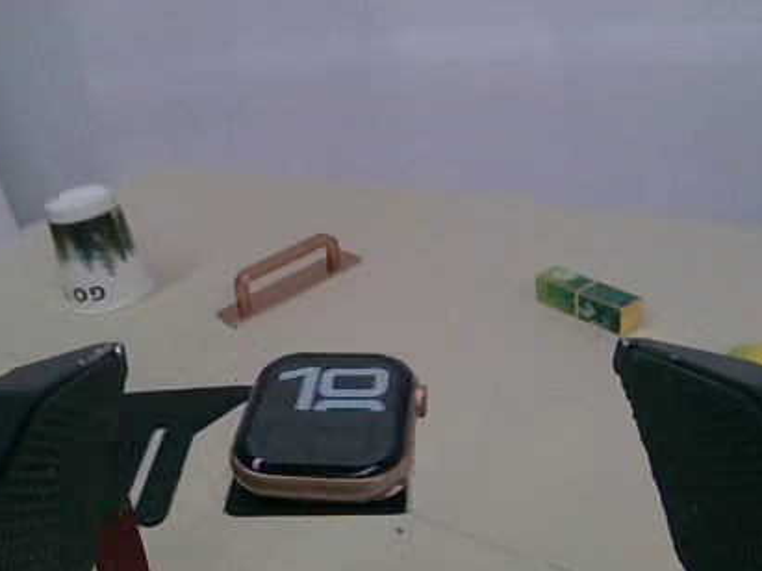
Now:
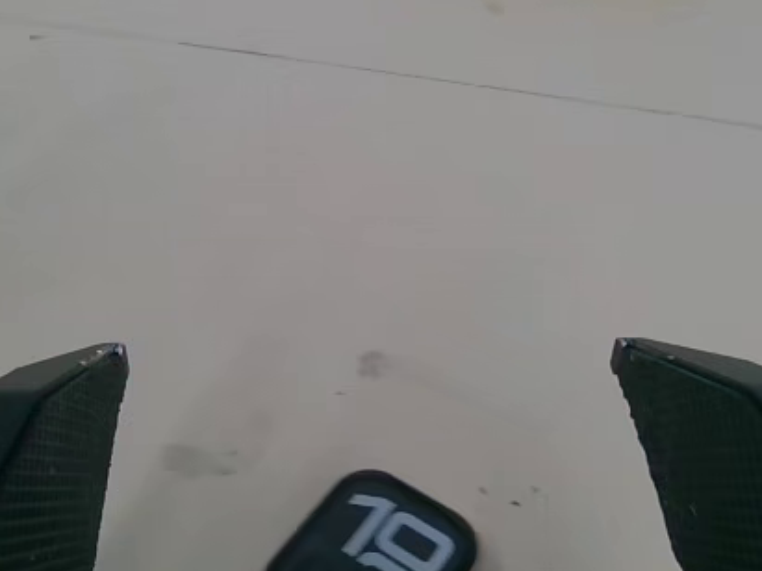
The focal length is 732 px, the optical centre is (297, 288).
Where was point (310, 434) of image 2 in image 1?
out of view
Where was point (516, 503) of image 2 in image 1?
out of view
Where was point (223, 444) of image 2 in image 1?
out of view
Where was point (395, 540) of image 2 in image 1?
moved
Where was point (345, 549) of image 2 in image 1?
moved
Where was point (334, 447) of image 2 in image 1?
out of view
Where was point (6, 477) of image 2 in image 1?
on the gripper
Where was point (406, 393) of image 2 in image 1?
out of view
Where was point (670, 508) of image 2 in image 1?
on the gripper
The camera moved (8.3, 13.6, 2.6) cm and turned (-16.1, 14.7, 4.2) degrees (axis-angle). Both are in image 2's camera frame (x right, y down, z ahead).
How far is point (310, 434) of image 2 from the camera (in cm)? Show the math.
In image 1: out of view, so can't triangulate
Depth by eye ≈ 17.8 cm
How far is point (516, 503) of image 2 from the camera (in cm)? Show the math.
In image 1: out of view, so can't triangulate
Depth by eye ≈ 15.8 cm
